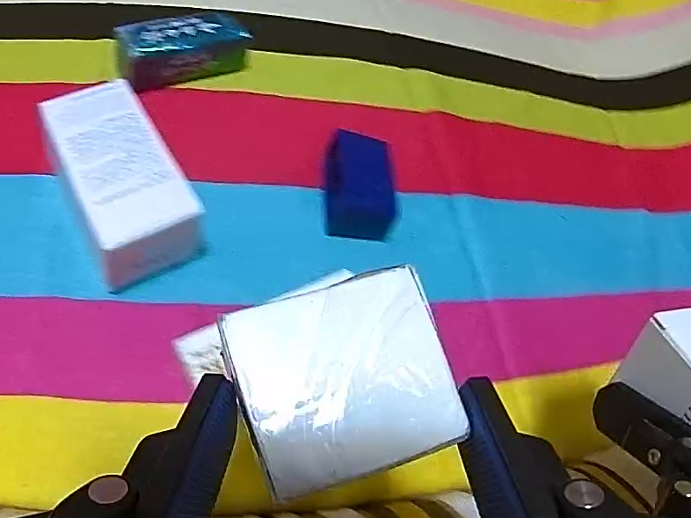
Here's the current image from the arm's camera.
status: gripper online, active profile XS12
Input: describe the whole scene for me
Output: a few boxes and a small dark blue block are spread out on a brightly striped cloth. black gripper fingers at the bottom are around a flat white item with a shiny clear wrapping, and part of another white box shows at the right edge. the cloth has wavy bands of yellow, pink, blue, red, black and cream.
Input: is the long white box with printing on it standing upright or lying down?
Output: lying down
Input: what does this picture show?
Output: a gripper's view of a white plastic-wrapped item between its fingers, with several small boxes and a blue block on a colorful striped cloth.
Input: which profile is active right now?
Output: XS12
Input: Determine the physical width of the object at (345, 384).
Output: About 4.1 centimetres across.
